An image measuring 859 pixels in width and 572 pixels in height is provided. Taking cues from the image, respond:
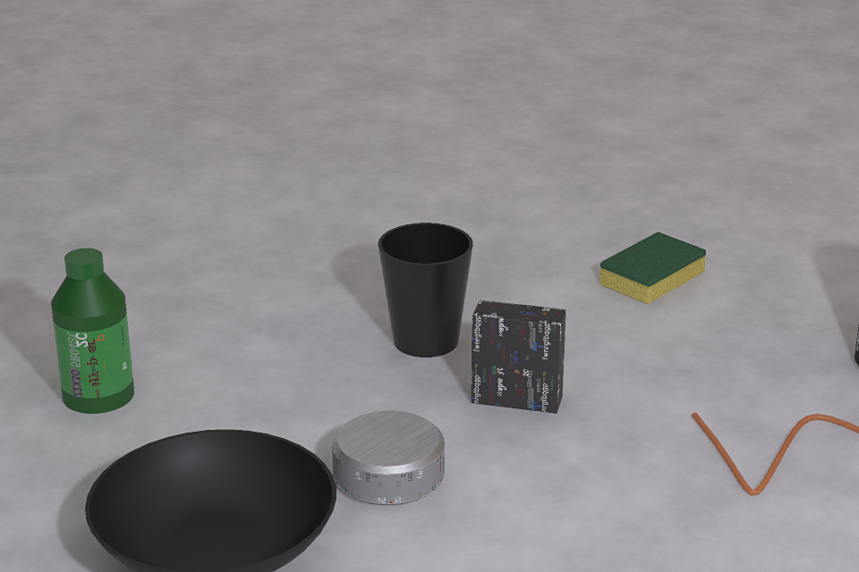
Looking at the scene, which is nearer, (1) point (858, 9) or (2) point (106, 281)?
(2) point (106, 281)

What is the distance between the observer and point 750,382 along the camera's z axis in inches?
56.67

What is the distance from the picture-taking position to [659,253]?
159.6cm

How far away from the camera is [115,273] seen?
161.4cm

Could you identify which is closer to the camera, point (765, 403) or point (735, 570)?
point (735, 570)

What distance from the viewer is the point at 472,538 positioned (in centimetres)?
124.8

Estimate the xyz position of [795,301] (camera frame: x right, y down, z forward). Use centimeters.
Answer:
(33.2, 1.4, 156.3)

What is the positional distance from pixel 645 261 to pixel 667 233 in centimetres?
11.5

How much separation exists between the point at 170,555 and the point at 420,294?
1.093 ft

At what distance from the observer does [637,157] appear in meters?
1.849

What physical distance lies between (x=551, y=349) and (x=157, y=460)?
0.321 m

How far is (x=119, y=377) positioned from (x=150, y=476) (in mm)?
143

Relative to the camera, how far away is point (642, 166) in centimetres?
182.8

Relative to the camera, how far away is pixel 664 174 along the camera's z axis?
1810mm

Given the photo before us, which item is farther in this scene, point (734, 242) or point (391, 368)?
point (734, 242)

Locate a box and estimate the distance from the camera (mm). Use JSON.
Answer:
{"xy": [517, 356], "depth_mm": 1379}

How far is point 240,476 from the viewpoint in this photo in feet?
4.232

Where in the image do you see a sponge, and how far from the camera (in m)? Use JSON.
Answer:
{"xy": [652, 267], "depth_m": 1.570}

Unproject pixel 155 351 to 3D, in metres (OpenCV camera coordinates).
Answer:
(-0.236, 0.057, 1.486)
